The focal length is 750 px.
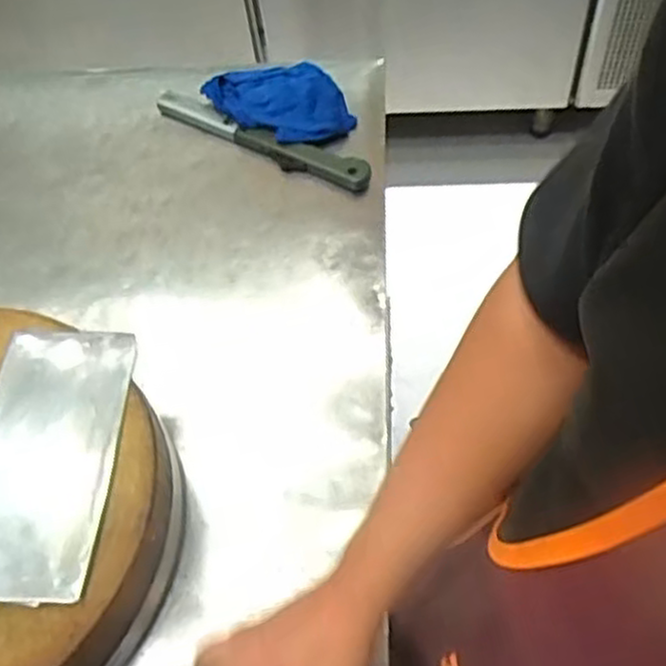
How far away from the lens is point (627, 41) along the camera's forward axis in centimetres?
169.7

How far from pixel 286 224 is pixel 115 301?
0.197 meters

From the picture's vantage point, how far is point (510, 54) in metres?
1.835

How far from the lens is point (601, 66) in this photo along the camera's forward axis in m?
1.750

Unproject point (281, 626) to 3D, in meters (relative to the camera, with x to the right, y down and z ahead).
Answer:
(-0.031, 0.183, 0.460)

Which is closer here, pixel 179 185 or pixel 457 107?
pixel 179 185

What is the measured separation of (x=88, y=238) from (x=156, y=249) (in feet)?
0.277

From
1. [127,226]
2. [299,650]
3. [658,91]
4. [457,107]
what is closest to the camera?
[658,91]

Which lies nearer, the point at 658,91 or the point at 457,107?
the point at 658,91

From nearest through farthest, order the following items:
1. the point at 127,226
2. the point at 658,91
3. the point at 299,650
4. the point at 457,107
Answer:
the point at 658,91, the point at 299,650, the point at 127,226, the point at 457,107

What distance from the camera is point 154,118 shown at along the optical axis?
0.954 m

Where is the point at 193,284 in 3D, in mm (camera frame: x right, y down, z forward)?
(-142, -48, 797)

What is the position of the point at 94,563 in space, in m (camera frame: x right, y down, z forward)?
(-0.167, 0.165, 0.537)

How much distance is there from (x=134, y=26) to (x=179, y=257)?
1263mm

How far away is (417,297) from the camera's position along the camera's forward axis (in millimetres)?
2038

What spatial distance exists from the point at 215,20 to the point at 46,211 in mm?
1143

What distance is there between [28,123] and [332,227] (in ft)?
1.356

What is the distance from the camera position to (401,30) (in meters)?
1.777

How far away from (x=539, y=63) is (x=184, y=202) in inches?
51.13

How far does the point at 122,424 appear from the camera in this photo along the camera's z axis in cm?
61.4

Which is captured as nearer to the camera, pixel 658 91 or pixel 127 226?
pixel 658 91

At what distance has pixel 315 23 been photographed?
1.738 meters

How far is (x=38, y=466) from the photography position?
0.584m
